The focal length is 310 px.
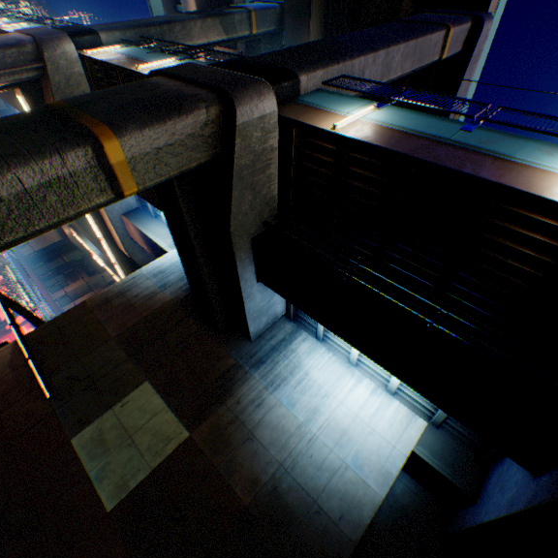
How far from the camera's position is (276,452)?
35.4 feet

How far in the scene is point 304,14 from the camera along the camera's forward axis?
69.6ft

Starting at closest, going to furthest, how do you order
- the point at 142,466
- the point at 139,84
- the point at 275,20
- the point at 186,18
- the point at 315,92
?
1. the point at 139,84
2. the point at 315,92
3. the point at 142,466
4. the point at 186,18
5. the point at 275,20

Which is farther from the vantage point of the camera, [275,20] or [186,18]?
[275,20]

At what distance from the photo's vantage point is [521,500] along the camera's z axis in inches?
279

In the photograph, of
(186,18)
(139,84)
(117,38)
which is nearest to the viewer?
(139,84)

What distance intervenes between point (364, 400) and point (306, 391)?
2217mm

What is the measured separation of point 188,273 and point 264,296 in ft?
10.6

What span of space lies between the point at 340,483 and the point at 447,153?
10.1 metres

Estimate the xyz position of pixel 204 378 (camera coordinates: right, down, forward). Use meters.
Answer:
(-2.98, 4.00, 12.77)

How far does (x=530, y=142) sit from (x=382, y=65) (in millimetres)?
7613

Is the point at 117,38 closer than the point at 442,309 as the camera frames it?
No

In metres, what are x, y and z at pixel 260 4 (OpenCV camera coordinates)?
(-1.43, -20.99, 23.06)

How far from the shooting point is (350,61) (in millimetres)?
10460

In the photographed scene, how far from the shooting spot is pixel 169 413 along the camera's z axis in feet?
39.0

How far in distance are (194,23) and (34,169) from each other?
1931cm

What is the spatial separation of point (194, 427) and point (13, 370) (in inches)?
332

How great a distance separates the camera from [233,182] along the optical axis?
852 centimetres

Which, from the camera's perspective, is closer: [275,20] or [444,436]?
[444,436]

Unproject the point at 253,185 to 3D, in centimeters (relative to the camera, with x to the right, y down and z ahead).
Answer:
(-75, -277, 911)

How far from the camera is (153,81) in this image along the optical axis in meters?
8.59

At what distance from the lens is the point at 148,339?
46.5 ft

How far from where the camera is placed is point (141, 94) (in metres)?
7.79
